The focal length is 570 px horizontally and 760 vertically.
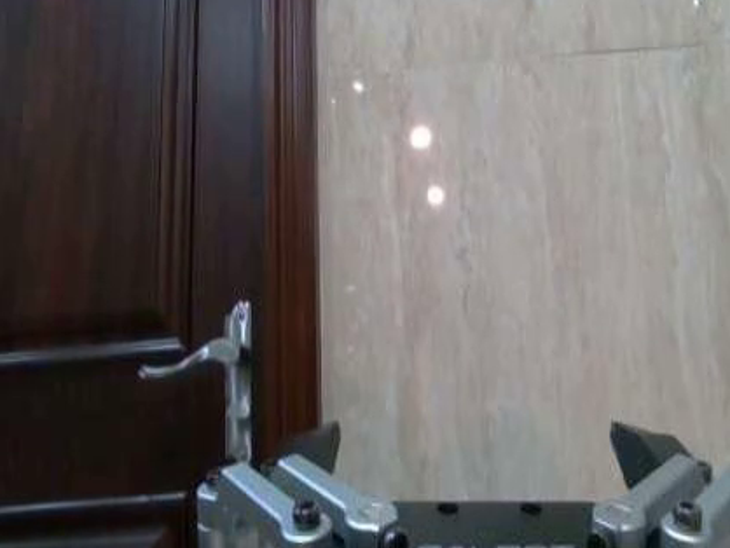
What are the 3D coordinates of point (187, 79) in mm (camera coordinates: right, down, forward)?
(-223, -188, 758)

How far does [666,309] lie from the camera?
21.67 inches

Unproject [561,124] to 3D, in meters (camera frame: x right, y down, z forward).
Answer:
(0.215, -0.123, 0.595)

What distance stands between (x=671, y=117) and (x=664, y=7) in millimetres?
98

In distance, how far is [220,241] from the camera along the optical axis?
2.379 ft

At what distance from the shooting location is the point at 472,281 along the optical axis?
23.37 inches

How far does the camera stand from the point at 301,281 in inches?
23.16

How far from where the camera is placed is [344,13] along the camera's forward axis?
25.86 inches

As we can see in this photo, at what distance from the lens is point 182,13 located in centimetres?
77.1

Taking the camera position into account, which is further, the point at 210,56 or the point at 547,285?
the point at 210,56

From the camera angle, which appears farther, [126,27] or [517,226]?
[126,27]

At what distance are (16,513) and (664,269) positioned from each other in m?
0.769

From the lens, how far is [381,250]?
617 millimetres

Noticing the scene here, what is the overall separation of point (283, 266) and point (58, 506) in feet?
1.221

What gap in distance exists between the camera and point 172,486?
27.80 inches

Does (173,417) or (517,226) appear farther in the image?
(173,417)

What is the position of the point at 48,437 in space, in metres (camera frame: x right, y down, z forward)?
(-0.372, 0.145, 0.739)

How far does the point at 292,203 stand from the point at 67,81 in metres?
0.390

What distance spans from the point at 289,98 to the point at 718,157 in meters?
0.461

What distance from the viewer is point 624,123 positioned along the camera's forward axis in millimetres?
581

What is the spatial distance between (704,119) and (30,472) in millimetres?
833
